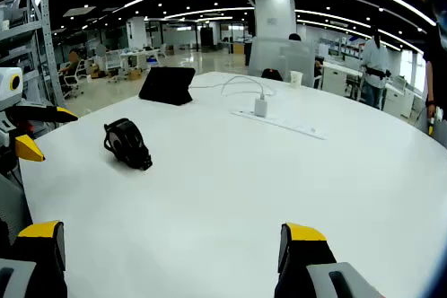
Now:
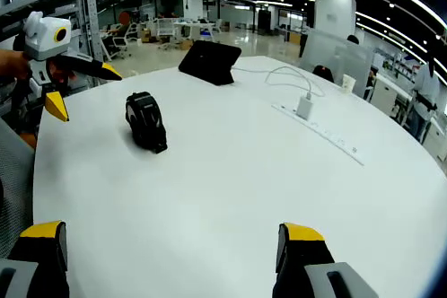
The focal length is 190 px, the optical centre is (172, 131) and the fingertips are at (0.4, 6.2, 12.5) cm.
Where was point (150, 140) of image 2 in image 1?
[136, 160]
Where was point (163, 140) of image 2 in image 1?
[148, 157]
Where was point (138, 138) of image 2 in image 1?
[125, 160]
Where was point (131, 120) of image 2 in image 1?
[114, 146]
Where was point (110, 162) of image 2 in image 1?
[103, 186]
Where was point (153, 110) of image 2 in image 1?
[135, 132]
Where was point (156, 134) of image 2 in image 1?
[140, 153]
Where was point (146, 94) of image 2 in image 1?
[125, 120]
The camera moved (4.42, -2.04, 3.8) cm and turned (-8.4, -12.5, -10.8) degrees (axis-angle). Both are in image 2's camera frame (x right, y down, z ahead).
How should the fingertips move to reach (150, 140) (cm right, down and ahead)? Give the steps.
Same point in image 1: (136, 160)
Lens distortion: small
With the camera's turn undone = (136, 160) rotated by (8.4, 12.5, 10.8) degrees = (176, 129)
Parallax in x = 176 - 150 = 26 px
Pixels from centre = 176 - 172 = 4 px
Depth = (focal length * move right - pixels from centre * move ahead) / parallax = (190 * 4.42 - 4 * 3.8) / 26 = (839.8 - 15.2) / 26 = 824.6 / 26 = 31.7 cm
Right of the camera ≈ -3.8 cm
Down from the camera ≈ 1.6 cm
Offset = (right, down, depth) - fingertips = (-3.8, 1.6, 31.7) - (0.4, 6.2, 12.5) = (-4.2, -4.6, 19.2) cm
If I closed now, would that point be between the fingertips? no
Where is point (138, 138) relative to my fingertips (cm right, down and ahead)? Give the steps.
Same point in image 1: (125, 160)
Lens distortion: too large to triangulate
Depth by eye ≈ 34.9 cm
Right of the camera = (x - centre x) * depth / focal length = (138 - 172) * 34.9 / 190 = -6.2 cm
Down from the camera = (y - centre y) * depth / focal length = (138 - 131) * 34.9 / 190 = 1.3 cm
Offset = (right, down, depth) - fingertips = (-6.2, 1.3, 34.9) - (0.4, 6.2, 12.5) = (-6.6, -4.9, 22.4) cm
If I closed now, would that point be between the fingertips? no
